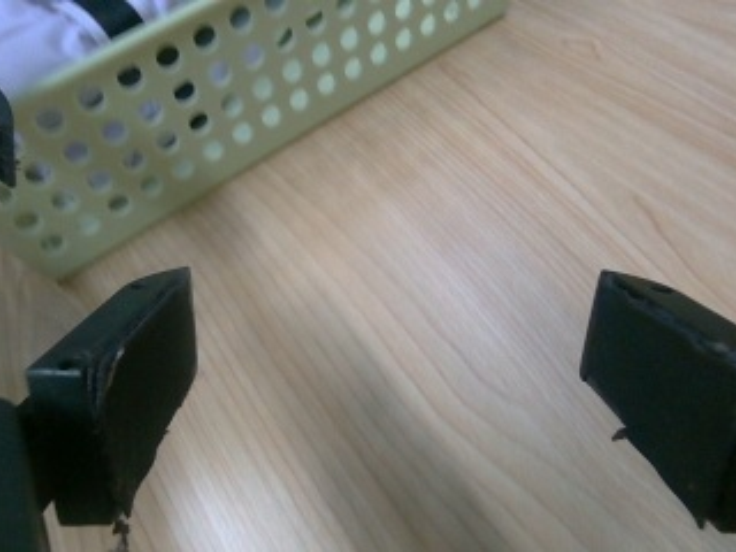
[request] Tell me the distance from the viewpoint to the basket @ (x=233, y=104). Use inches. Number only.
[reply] 8.0
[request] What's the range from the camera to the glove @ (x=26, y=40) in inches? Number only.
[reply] 7.3
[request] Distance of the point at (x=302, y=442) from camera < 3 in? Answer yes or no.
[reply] No.
